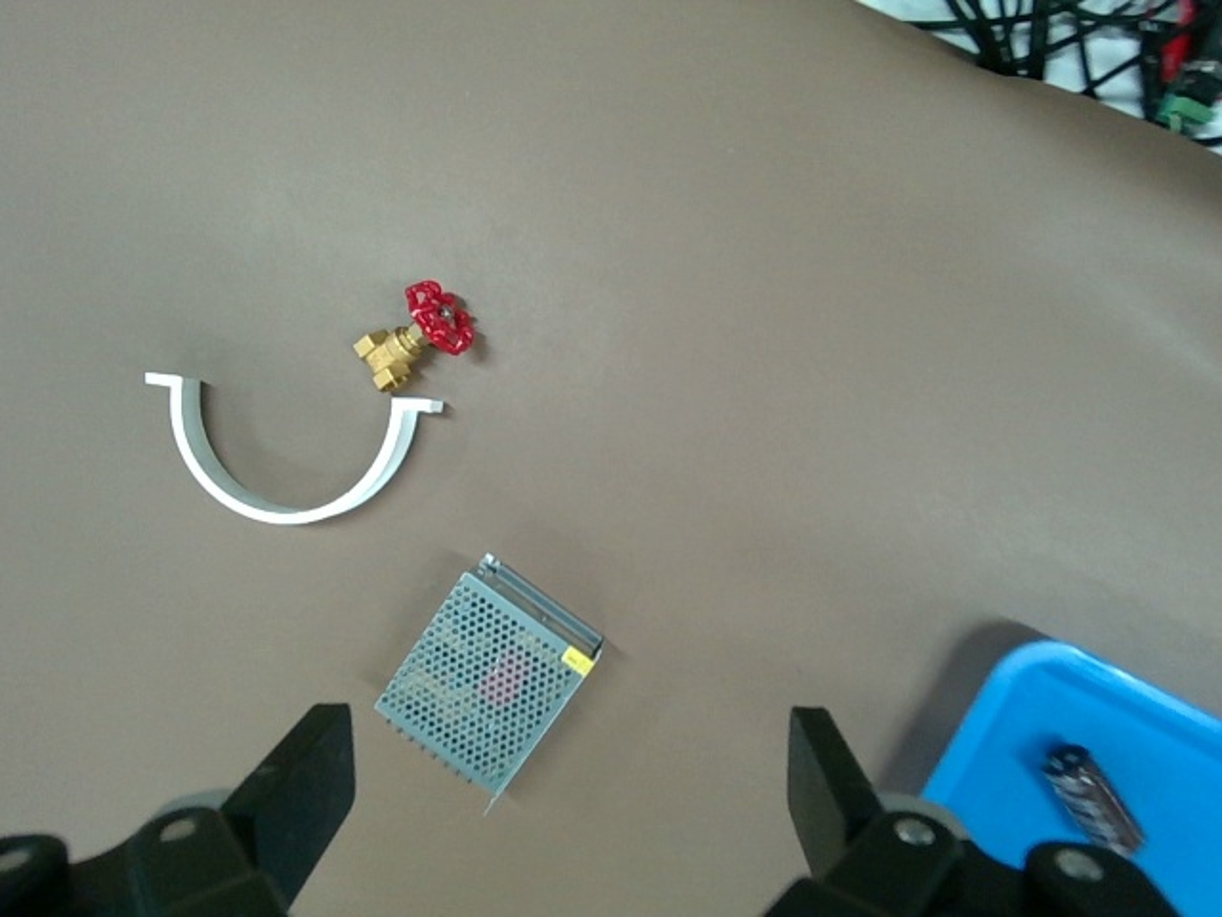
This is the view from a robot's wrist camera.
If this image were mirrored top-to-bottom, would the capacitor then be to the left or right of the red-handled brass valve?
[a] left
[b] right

b

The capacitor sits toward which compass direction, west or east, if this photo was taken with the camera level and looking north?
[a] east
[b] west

a

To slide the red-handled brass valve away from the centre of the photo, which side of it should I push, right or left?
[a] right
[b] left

a

